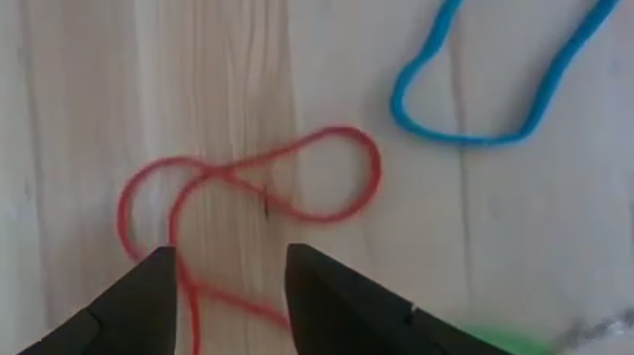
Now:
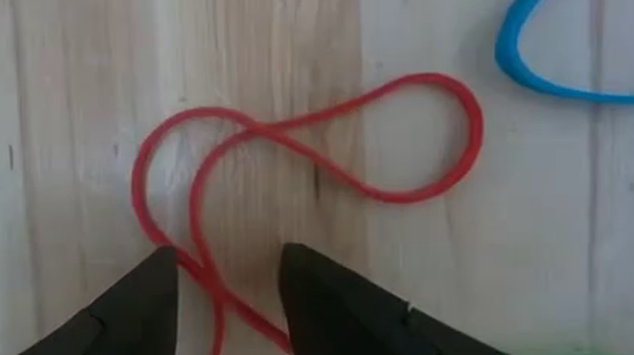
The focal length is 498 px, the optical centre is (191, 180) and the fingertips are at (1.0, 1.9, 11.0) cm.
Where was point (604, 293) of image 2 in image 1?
[477, 282]
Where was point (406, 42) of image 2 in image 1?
[326, 103]
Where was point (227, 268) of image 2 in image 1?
[200, 276]
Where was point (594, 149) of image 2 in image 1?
[464, 177]
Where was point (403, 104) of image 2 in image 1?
[325, 149]
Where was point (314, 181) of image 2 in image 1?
[264, 207]
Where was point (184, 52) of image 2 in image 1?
[163, 113]
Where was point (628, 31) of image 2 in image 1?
[479, 92]
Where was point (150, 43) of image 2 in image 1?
[137, 106]
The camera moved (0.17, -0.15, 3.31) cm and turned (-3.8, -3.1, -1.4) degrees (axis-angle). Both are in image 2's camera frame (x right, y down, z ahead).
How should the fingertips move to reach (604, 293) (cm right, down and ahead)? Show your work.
Match in image 1: (477, 282)
Lens distortion: small
Without the rotation = (477, 282) rotated by (3.8, 3.1, 1.4) degrees = (508, 258)
Parallax in x = 508 - 604 = -96 px
Pixels from centre = 508 - 191 = 317 px
Depth = (focal length × move right - pixels from centre × move ahead) / parallax = (498 × 0.17 - 317 × 3.31) / (-96) = (84.66 - 1049.27) / (-96) = -964.61 / (-96) = 10.0 cm
Right of the camera = (x - centre x) × depth / focal length = (604 - 191) × 10.0 / 498 = 8.3 cm
Down from the camera = (y - centre y) × depth / focal length = (293 - 180) × 10.0 / 498 = 2.3 cm
Offset = (right, down, depth) - fingertips = (8.3, 2.3, 10.0) - (1.0, 1.9, 11.0) = (7.3, 0.4, -1.0) cm
Is that point where the fingertips would close? no
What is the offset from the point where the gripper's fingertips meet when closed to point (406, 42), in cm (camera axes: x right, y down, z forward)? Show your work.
Match in image 1: (326, 103)
Lens distortion: small
Without the rotation = (326, 103) rotated by (3.8, 3.1, 1.4) degrees = (360, 71)
Parallax in x = 360 - 406 = -46 px
Pixels from centre = 360 - 191 = 169 px
Depth = (focal length × move right - pixels from centre × move ahead) / parallax = (498 × 0.17 - 169 × 3.31) / (-46) = (84.66 - 559.39) / (-46) = -474.73 / (-46) = 10.3 cm
Right of the camera = (x - centre x) × depth / focal length = (406 - 191) × 10.3 / 498 = 4.4 cm
Down from the camera = (y - centre y) × depth / focal length = (42 - 180) × 10.3 / 498 = -2.9 cm
Offset = (right, down, depth) - fingertips = (4.4, -2.9, 10.3) - (1.0, 1.9, 11.0) = (3.4, -4.8, -0.7) cm
Is that point where the fingertips would close? no
